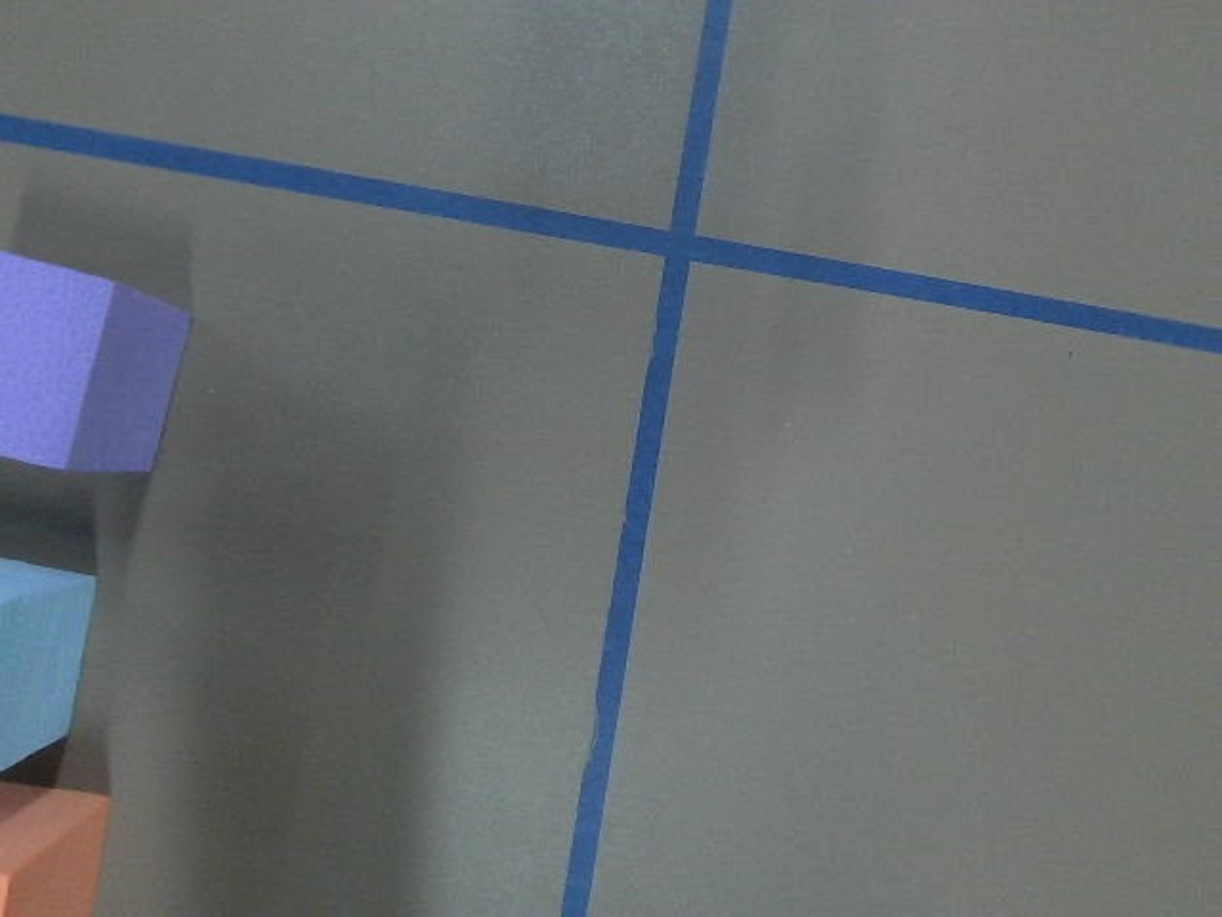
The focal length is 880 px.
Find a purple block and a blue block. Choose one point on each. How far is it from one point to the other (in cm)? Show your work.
Purple block: at (90, 348), depth ~ 27.0 cm
Blue block: at (44, 602), depth ~ 29.3 cm
Difference across the image ~ 8.7 cm
Depth difference = 29.3 - 27.0 = 2.3 cm
Distance = sqrt(difference across the image**2 + depth difference**2) = sqrt(8.7**2 + 2.3**2) = 9.0 cm
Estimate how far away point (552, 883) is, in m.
0.338
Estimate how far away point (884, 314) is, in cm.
35.2
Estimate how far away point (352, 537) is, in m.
0.334
